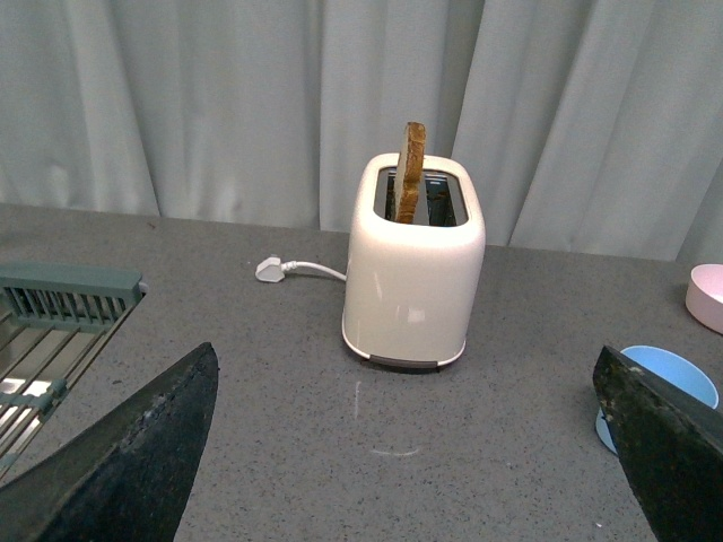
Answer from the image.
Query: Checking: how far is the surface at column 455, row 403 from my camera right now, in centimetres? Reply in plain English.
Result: Along the camera's viewing axis, the surface at column 455, row 403 is 45.0 centimetres out.
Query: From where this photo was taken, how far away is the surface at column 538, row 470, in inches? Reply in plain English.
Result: The estimated depth of the surface at column 538, row 470 from the camera is 15.5 inches.
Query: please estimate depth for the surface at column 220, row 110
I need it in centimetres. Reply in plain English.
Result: Seen from the camera, the surface at column 220, row 110 lies at a depth of 64.8 centimetres.
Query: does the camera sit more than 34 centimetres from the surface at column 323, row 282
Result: Yes
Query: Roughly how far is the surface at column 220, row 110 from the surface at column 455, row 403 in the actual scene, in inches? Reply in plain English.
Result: The surface at column 220, row 110 and the surface at column 455, row 403 sit about 20.2 inches from each other.
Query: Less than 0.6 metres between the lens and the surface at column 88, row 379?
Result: Yes
